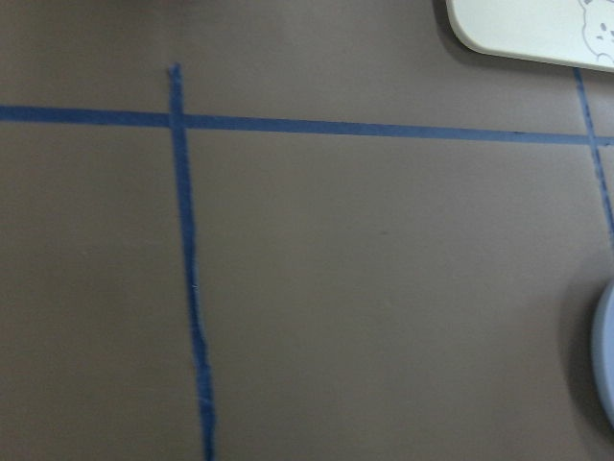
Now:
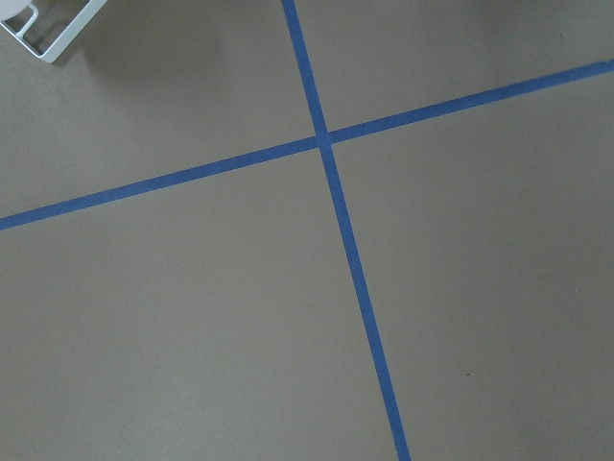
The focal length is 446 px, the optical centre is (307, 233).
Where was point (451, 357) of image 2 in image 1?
out of view
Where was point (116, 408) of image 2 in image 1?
out of view
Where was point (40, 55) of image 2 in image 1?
out of view
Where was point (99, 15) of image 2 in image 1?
out of view
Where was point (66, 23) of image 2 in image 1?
out of view
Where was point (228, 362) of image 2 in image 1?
out of view
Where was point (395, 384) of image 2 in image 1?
out of view
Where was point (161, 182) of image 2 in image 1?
out of view
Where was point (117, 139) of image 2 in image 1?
out of view
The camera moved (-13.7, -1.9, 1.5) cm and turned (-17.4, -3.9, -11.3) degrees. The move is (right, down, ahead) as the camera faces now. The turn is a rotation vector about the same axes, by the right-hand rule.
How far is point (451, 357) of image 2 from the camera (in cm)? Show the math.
In image 1: out of view, so can't triangulate
Estimated depth ~ 37.2 cm
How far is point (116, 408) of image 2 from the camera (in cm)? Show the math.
In image 1: out of view, so can't triangulate
Estimated depth ~ 38.7 cm
